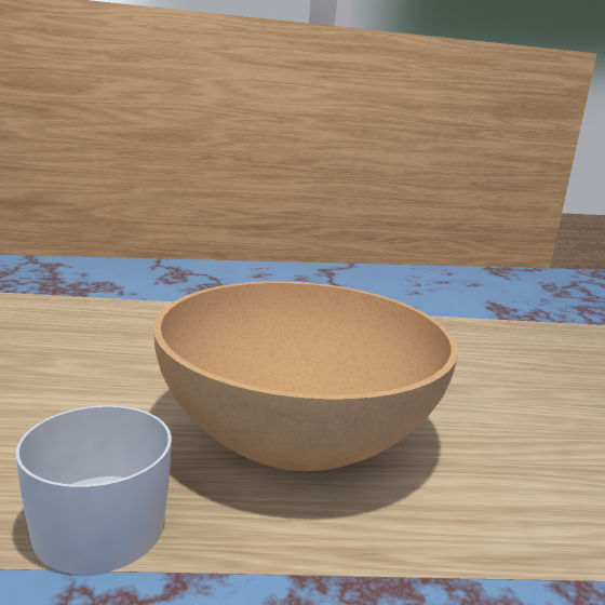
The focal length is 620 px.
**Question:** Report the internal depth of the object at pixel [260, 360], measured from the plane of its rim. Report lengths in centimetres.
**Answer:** 5cm

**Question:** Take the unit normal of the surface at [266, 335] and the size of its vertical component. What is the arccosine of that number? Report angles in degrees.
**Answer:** 59 deg

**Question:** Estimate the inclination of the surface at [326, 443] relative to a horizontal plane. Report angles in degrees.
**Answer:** 66 deg

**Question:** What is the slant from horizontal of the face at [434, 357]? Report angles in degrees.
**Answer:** 76 deg

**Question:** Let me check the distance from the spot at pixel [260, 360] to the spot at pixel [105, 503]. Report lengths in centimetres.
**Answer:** 15cm

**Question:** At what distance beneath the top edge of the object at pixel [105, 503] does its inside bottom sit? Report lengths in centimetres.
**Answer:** 3cm

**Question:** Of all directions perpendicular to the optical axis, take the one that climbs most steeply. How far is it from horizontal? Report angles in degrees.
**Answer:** 71 deg

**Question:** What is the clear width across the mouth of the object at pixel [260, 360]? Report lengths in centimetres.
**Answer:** 13cm

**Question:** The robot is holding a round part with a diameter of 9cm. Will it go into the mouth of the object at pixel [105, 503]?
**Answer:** nope

